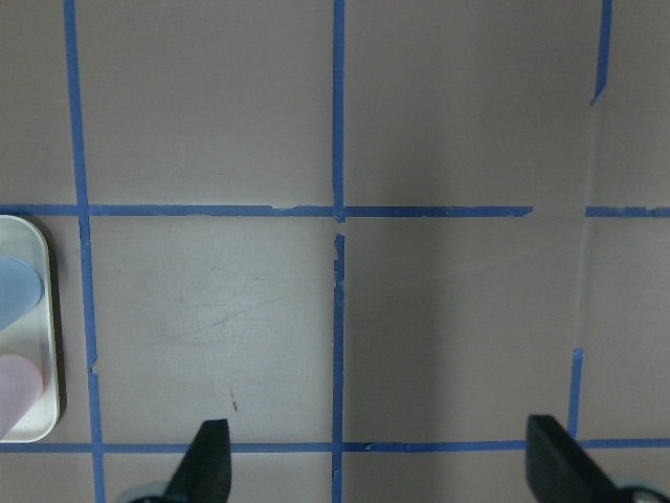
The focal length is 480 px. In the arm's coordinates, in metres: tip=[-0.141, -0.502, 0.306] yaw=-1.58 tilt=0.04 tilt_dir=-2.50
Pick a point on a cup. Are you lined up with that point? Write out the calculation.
Cup: pixel (19, 280)
Going straight down, the gripper lands at: (343, 270)
Offset right in the picture ~ -0.291 m
Offset up in the picture ~ -0.001 m
Picture right, in the arm's axes = (cos(yaw), sin(yaw)) = (cos(-1.58), sin(-1.58)) = (-0.009, -1.000)
Picture up, in the arm's axes = (-sin(yaw), cos(yaw)) = (1.000, -0.009)
Move = offset right * picture right + offset up * picture up = -0.291 * (-0.009, -1.000) + (-0.001) * (1.000, -0.009) = (0.002, 0.291) m
Goal = tip + move = (-0.141, -0.502) + (0.002, 0.291) = (-0.139, -0.211) m
Length of the move = sqrt(0.002**2 + 0.291**2) = 0.291 m
Lined up (within 0.02 m)? 0.291 >= 0.02, so no
